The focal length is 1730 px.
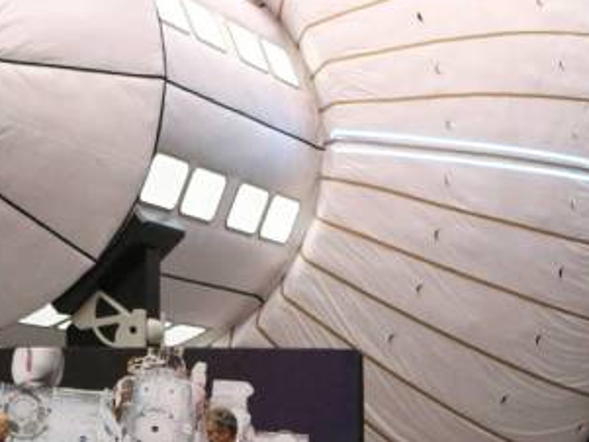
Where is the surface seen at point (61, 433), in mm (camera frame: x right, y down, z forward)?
(-1689, 1540, 12493)

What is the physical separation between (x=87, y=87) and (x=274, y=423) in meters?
2.89

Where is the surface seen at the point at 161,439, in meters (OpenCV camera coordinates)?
(-0.95, 1.56, 12.32)

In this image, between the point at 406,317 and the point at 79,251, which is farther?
the point at 406,317

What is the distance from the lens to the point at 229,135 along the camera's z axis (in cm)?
1351

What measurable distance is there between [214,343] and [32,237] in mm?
3509

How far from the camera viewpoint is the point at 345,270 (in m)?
14.9

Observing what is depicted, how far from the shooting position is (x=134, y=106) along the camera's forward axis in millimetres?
12345

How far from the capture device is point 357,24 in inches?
608

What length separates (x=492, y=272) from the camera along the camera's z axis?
15.4 metres

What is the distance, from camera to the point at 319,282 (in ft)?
49.0

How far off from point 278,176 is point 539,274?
2757 mm

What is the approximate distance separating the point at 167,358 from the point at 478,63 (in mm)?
4764

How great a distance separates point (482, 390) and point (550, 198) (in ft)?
6.02

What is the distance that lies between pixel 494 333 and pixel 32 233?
5019mm

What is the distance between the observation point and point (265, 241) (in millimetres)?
14526

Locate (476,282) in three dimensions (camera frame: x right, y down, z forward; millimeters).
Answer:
(1598, 543, 15315)

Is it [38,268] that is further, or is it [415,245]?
[415,245]

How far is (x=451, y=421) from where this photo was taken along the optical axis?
15.6 meters

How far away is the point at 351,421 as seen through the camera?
1280cm
